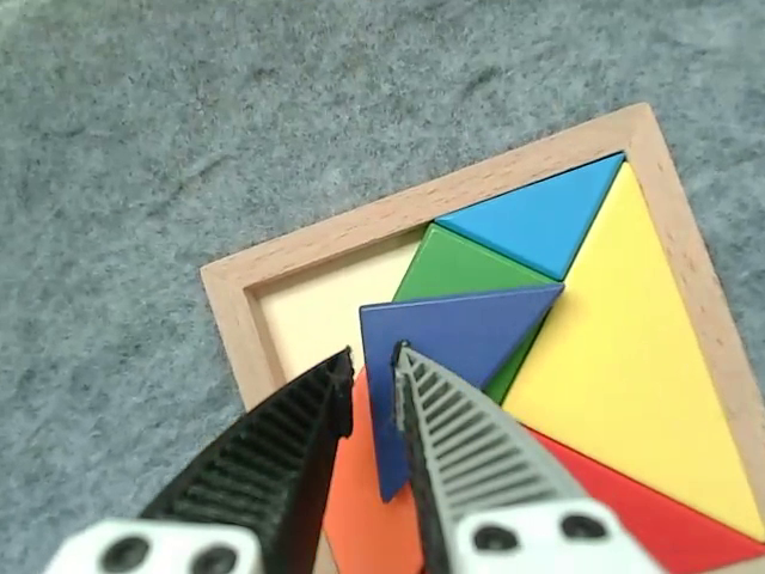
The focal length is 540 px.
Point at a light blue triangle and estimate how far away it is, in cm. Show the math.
Location: (537, 223)
Edge pixels: (528, 186), (561, 278)
Size in the image = √((561 - 528)² + (278 - 186)²) = 98 px
Actual size ≈ 2.4 cm
Depth = focal length × actual size / size in the image = 540 × 2.4 / 98 = 13.2 cm
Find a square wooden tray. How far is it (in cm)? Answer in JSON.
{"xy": [478, 188], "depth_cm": 13.4}
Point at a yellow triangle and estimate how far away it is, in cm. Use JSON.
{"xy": [611, 358], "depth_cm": 12.9}
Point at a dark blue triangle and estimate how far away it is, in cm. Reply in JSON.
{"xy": [453, 341], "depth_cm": 12.7}
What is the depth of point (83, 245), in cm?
15.7
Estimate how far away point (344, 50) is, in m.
0.15
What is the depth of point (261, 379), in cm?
14.1
